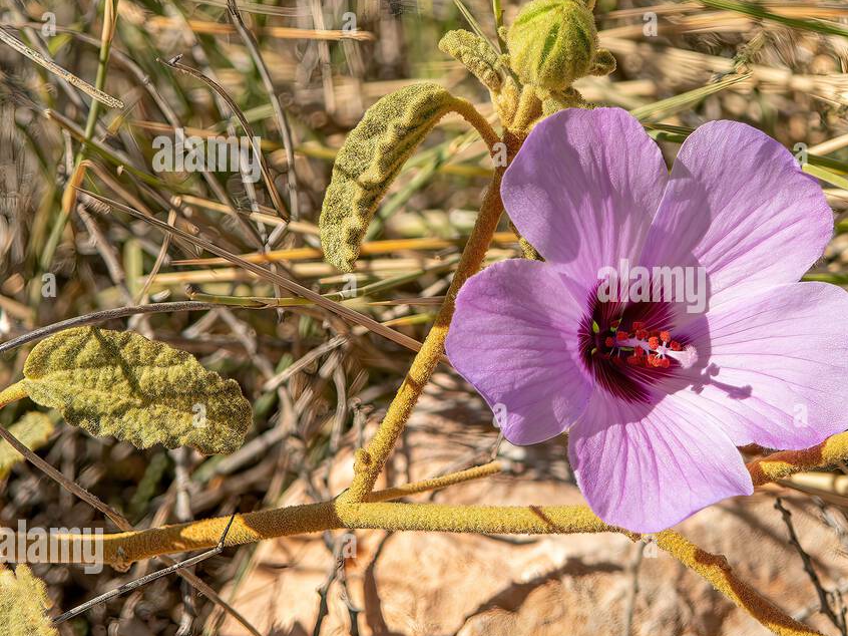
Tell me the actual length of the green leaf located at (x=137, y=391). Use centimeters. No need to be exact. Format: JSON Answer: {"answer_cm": 4}
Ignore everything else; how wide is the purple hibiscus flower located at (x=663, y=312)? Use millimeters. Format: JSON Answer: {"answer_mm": 66}
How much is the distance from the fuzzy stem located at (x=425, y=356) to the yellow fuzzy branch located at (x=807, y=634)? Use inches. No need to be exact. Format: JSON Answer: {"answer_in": 3}
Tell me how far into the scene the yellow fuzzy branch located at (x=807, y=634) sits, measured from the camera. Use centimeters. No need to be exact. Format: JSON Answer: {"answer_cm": 24}
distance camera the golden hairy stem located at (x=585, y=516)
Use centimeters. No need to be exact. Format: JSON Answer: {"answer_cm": 24}
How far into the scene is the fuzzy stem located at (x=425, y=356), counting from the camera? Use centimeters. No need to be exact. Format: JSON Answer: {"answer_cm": 24}
